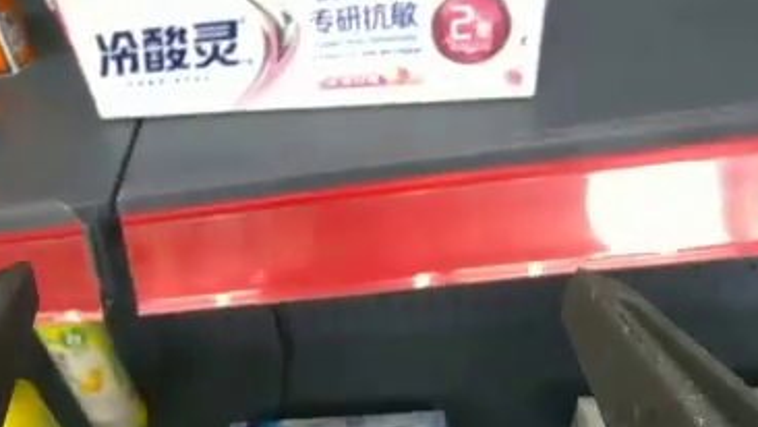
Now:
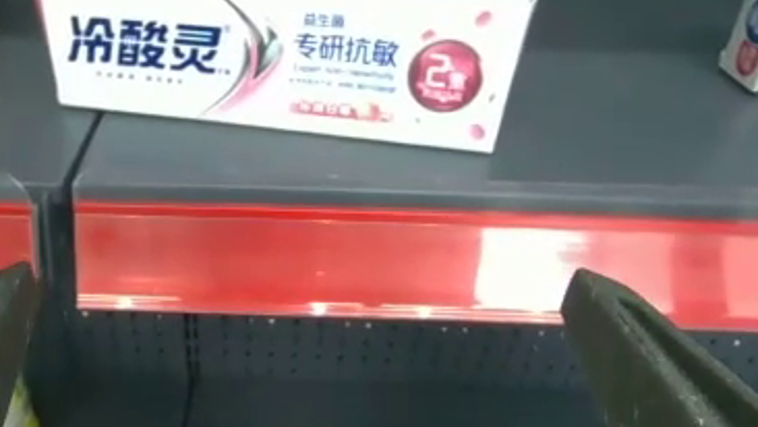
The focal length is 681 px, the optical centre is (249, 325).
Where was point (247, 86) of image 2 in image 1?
[272, 71]
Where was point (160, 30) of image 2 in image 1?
[179, 32]
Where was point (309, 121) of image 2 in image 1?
[339, 95]
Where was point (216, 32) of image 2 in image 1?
[233, 24]
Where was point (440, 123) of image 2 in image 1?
[472, 75]
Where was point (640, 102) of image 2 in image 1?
[707, 5]
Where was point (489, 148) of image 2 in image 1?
[530, 92]
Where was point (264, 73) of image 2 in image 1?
[286, 56]
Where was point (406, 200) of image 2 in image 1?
[444, 163]
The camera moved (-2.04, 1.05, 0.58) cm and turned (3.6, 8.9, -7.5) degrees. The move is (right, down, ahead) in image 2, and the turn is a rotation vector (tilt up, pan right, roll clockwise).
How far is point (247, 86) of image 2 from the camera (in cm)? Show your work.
Same point in image 1: (272, 71)
Lens distortion: small
With the camera's turn undone = (272, 71) rotated by (-3.6, -8.9, 7.5) degrees = (196, 116)
Parallax in x = 196 - 247 = -51 px
Pixels from centre = 196 - 249 = -53 px
Depth = (focal length * move right - pixels from centre * move ahead) / parallax = (681 * (-2.04) - (-53) * 0.58) / (-51) = (-1389.24 - (-30.74)) / (-51) = -1358.5 / (-51) = 26.6 cm
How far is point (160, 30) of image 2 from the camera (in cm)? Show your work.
Same point in image 1: (179, 32)
Lens distortion: small
With the camera's turn undone = (179, 32) rotated by (-3.6, -8.9, 7.5) degrees = (110, 62)
Parallax in x = 110 - 160 = -50 px
Pixels from centre = 110 - 249 = -139 px
Depth = (focal length * move right - pixels from centre * move ahead) / parallax = (681 * (-2.04) - (-139) * 0.58) / (-50) = (-1389.24 - (-80.62)) / (-50) = -1308.62 / (-50) = 26.2 cm
